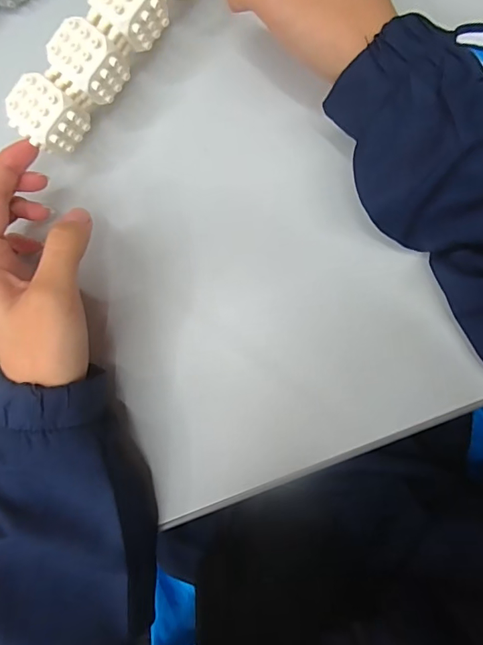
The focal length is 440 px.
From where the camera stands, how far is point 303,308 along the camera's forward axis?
28.1 cm

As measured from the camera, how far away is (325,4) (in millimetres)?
199

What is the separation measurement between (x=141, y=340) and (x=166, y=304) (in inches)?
1.18

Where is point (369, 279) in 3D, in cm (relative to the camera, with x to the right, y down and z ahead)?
(8.0, -2.7, 27.4)

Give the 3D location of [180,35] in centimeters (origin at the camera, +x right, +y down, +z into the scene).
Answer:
(-3.9, -18.5, 28.1)

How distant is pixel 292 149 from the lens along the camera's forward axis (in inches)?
10.91

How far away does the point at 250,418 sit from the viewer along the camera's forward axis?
0.935 ft

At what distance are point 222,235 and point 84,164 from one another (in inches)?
4.11

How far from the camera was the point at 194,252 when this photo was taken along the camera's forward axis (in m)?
0.282

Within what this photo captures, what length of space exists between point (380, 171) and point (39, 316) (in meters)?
0.185

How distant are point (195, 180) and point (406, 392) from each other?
18.7 cm

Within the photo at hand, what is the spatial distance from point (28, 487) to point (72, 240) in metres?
0.131

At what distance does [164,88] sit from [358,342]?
0.204 metres

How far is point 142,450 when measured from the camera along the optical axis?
0.293 m

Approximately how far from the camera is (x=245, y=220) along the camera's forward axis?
0.915 ft

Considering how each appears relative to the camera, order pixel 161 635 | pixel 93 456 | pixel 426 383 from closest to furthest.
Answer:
pixel 93 456 < pixel 426 383 < pixel 161 635

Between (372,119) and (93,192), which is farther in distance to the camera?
(93,192)

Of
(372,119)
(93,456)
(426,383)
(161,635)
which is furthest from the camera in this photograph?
(161,635)

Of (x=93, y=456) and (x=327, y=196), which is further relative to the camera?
(x=327, y=196)

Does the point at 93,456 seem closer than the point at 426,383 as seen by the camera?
Yes

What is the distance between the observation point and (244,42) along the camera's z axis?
27.7 cm

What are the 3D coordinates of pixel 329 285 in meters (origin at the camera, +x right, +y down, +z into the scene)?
(0.056, -0.023, 0.279)

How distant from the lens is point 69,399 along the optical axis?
0.780 feet
